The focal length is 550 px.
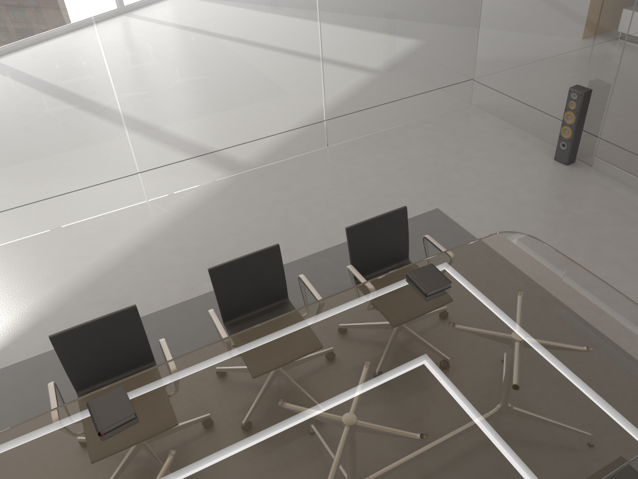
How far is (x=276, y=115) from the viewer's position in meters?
5.25

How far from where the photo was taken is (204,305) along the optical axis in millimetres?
3916

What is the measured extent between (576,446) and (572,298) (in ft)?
2.79

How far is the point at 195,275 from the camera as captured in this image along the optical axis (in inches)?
165

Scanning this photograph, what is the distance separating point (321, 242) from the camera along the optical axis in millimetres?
4430

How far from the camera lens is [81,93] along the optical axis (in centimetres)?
436

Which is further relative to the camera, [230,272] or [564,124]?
[564,124]

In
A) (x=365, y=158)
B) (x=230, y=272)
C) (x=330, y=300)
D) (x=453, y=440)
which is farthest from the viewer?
(x=365, y=158)

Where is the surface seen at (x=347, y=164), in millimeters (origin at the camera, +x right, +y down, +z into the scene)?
(277, -727, 5397)

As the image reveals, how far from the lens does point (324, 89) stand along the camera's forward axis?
5.35m

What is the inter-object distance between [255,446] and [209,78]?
3468 mm

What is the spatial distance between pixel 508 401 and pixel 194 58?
3685mm

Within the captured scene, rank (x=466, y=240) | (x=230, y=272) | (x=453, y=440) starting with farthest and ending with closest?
(x=466, y=240) > (x=230, y=272) > (x=453, y=440)

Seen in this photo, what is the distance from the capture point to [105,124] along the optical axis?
4568 mm

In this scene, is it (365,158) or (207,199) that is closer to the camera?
(207,199)

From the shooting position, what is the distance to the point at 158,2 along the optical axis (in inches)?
168

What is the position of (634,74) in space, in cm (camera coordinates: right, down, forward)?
(251, -131, 440)

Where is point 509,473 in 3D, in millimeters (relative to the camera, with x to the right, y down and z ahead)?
(703, 859, 2033)

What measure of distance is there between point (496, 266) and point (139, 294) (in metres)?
2.55

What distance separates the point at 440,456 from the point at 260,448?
701 mm

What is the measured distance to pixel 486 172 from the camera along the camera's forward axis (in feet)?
16.8

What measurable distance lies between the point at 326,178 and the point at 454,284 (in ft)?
8.46
